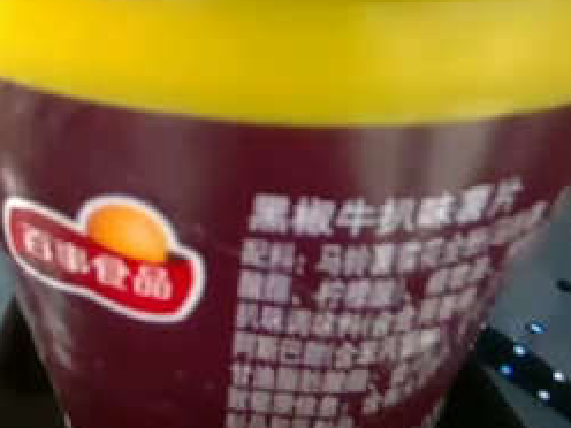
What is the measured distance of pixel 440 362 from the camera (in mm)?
70

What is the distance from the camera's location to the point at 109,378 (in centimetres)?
6.5

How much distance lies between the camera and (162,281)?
0.06m

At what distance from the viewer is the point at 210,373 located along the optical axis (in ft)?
0.20

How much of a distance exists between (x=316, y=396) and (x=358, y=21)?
1.35 inches

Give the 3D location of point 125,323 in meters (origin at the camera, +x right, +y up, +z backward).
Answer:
(-0.013, -0.009, -0.060)

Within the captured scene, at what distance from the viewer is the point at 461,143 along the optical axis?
0.167 ft

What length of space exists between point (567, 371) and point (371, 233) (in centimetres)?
26.4

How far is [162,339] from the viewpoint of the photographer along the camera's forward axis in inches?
2.37

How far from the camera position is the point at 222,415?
65mm

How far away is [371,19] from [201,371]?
0.03 metres

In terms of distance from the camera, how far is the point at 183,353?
0.199 feet

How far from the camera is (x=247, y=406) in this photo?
6.4cm

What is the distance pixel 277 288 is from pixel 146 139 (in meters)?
0.02

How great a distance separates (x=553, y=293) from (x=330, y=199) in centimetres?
25.0

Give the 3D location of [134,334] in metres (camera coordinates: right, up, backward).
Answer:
(-0.012, -0.010, -0.061)

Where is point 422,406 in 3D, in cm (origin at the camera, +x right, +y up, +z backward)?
(1.2, -1.8, -7.3)
